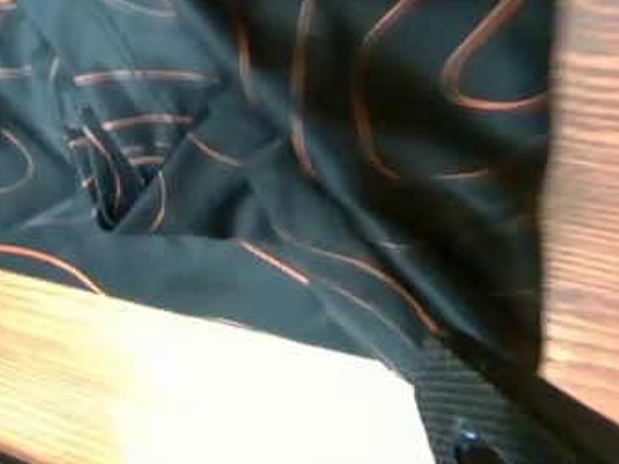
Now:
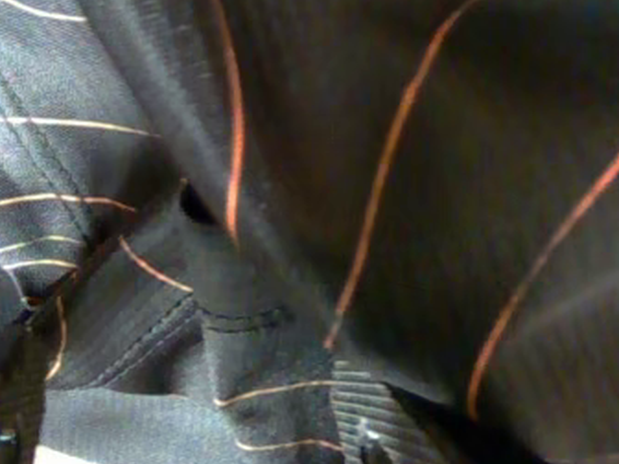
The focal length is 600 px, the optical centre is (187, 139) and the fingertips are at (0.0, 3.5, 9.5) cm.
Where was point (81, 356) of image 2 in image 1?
[175, 206]
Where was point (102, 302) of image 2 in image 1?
[179, 172]
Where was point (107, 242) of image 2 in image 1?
[184, 139]
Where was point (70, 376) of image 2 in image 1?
[170, 221]
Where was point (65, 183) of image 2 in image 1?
[162, 107]
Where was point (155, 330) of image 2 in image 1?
[217, 185]
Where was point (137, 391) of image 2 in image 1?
[209, 235]
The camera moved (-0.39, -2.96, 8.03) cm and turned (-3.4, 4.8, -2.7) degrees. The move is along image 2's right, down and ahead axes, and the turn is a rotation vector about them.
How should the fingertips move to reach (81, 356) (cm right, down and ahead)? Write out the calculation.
In image 1: (175, 206)
Lens distortion: small
Corrected for the turn = (175, 206) rotated by (3.4, -4.8, 2.7) degrees = (122, 169)
Parallax in y = 169 - 356 = -187 px
Pixels from centre = 169 - 139 = 30 px
Depth = (focal length × move down - pixels from centre × move ahead) / parallax = (600 × (-2.96) - 30 × 8.03) / (-187) = (-1776 - 240.9) / (-187) = -2016.9 / (-187) = 10.8 cm
Right of the camera = (x - centre x) × depth / focal length = (81 - 187) × 10.8 / 600 = -1.9 cm
Down from the camera = (y - centre y) × depth / focal length = (356 - 139) × 10.8 / 600 = 3.9 cm
Offset = (right, down, depth) - fingertips = (-1.9, 3.9, 10.8) - (0.0, 3.5, 9.5) = (-1.9, 0.4, 1.3) cm
If I closed now, would that point be between the fingertips? maybe
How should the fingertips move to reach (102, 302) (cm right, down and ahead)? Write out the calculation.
In image 1: (179, 172)
Lens distortion: small
Corrected for the turn = (179, 172) rotated by (3.4, -4.8, 2.7) degrees = (128, 135)
Parallax in y = 135 - 302 = -167 px
Pixels from centre = 135 - 139 = -4 px
Depth = (focal length × move down - pixels from centre × move ahead) / parallax = (600 × (-2.96) - (-4) × 8.03) / (-167) = (-1776 - (-32.12)) / (-167) = -1743.88 / (-167) = 10.4 cm
Right of the camera = (x - centre x) × depth / focal length = (102 - 187) × 10.4 / 600 = -1.5 cm
Down from the camera = (y - centre y) × depth / focal length = (302 - 139) × 10.4 / 600 = 2.8 cm
Offset = (right, down, depth) - fingertips = (-1.5, 2.8, 10.4) - (0.0, 3.5, 9.5) = (-1.5, -0.7, 0.9) cm
If I closed now, would that point be between the fingertips? maybe
